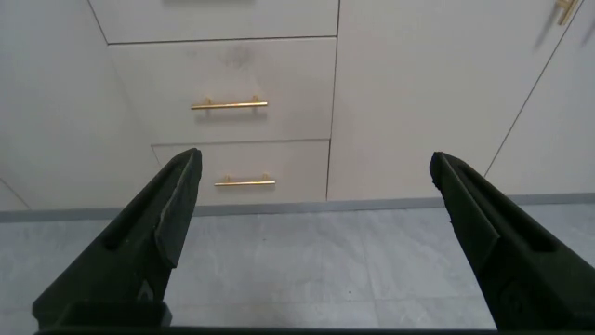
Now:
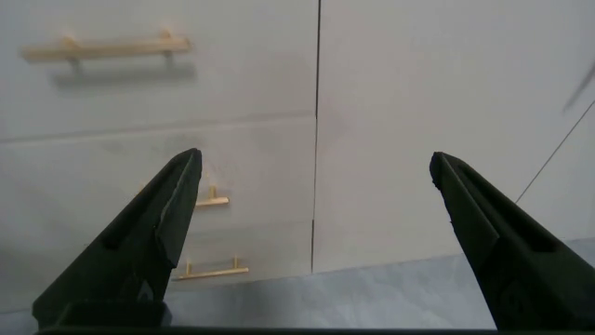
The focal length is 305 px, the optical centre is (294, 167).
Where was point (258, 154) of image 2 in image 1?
[292, 69]
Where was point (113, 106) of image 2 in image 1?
[197, 18]
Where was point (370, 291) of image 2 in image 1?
[376, 227]
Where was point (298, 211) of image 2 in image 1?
[319, 130]
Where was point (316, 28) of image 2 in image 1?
out of view
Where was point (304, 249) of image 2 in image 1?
[321, 173]
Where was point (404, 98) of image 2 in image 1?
[403, 28]
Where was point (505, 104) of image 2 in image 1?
[484, 41]
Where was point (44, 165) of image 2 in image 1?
[142, 64]
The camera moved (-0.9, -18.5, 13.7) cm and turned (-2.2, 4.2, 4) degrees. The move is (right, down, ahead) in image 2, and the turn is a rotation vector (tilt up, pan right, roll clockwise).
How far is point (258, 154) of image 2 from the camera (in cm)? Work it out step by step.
Same point in image 1: (292, 69)
Lens distortion: small
Corrected for the turn = (292, 69) rotated by (2.2, -4.2, -4) degrees = (262, 57)
Disparity in y = 57 − 154 = -97 px
Pixels from centre = 57 − 167 = -110 px
Depth = (focal length × move down − pixels from centre × move ahead) ÷ disparity = (305 × (-18.5) − (-110) × 13.7) ÷ (-97) = (-5642.5 − (-1507)) ÷ (-97) = -4135.5 ÷ (-97) = 42.6 cm
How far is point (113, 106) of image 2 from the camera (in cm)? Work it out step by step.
Same point in image 1: (197, 18)
Lens distortion: small
Corrected for the turn = (197, 18) rotated by (2.2, -4.2, -4) degrees = (158, 7)
Disparity in y = 7 − 106 = -99 px
Pixels from centre = 7 − 167 = -160 px
Depth = (focal length × move down − pixels from centre × move ahead) ÷ disparity = (305 × (-18.5) − (-160) × 13.7) ÷ (-99) = (-5642.5 − (-2192)) ÷ (-99) = -3450.5 ÷ (-99) = 34.9 cm
